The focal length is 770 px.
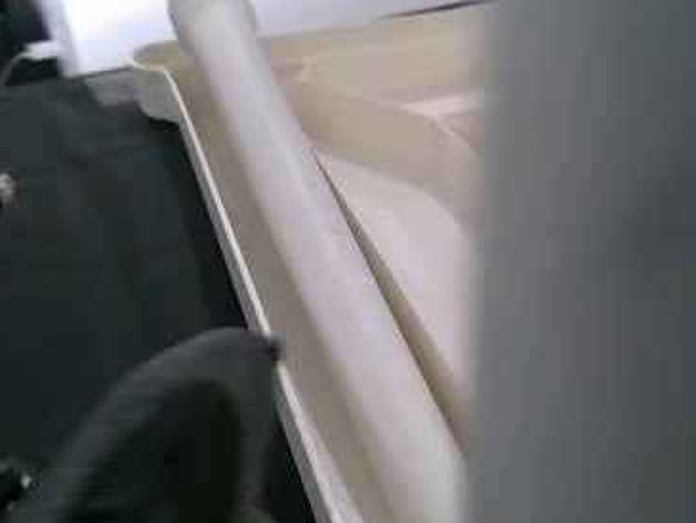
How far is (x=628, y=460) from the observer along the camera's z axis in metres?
0.12

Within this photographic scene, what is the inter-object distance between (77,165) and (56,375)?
6.80 inches

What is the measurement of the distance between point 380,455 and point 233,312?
0.417ft

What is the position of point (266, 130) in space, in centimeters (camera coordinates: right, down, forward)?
(-3.7, -6.0, 36.2)

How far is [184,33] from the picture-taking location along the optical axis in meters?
0.45

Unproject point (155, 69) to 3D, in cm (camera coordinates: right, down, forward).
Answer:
(-10.8, -10.8, 45.0)

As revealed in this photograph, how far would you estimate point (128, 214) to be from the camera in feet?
1.30

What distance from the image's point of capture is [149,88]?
465 mm

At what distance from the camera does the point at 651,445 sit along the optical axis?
0.12 m

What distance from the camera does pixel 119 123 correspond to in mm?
485

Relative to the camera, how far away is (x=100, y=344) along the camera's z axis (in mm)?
317

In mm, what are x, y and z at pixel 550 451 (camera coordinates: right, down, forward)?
(36, 33, 133)

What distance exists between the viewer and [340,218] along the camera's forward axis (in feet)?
1.02

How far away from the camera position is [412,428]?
224 millimetres
